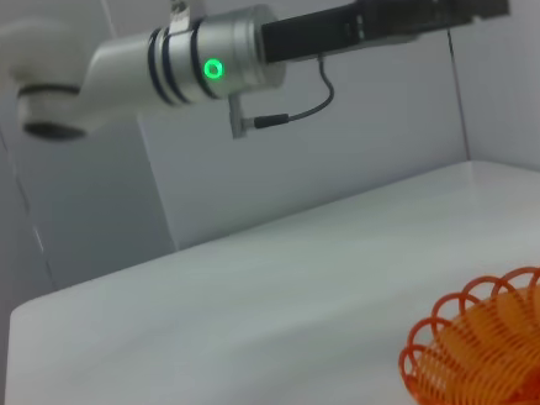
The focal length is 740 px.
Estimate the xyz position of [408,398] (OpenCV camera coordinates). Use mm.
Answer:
(86, 121, 465)

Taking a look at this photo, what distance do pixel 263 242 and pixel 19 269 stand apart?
532mm

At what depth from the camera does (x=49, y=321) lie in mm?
755

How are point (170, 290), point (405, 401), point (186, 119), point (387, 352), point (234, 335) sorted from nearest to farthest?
point (405, 401) → point (387, 352) → point (234, 335) → point (170, 290) → point (186, 119)

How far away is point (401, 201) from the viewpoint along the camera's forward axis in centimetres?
86.7

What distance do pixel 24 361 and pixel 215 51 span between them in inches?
14.25

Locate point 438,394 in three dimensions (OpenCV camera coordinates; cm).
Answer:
(9.3, 10.7, 41.8)

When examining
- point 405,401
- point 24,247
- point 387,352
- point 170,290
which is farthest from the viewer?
point 24,247

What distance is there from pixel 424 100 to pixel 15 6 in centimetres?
60.8

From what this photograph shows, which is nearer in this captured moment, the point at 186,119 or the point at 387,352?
the point at 387,352

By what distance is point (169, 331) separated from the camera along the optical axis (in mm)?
656

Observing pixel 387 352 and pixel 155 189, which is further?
pixel 155 189

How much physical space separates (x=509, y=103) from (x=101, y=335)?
519mm

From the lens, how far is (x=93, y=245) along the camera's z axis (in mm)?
1211

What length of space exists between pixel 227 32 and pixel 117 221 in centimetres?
78.2

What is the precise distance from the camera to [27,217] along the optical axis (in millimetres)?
1176

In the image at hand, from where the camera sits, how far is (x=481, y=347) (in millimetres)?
452

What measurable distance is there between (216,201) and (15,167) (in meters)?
0.42

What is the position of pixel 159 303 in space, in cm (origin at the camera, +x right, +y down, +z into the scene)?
(-10.9, 10.0, 73.2)

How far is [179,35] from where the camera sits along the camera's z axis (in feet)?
1.59

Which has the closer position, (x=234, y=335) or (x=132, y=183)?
(x=234, y=335)

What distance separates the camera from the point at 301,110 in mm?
906

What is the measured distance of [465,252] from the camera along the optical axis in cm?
67.3
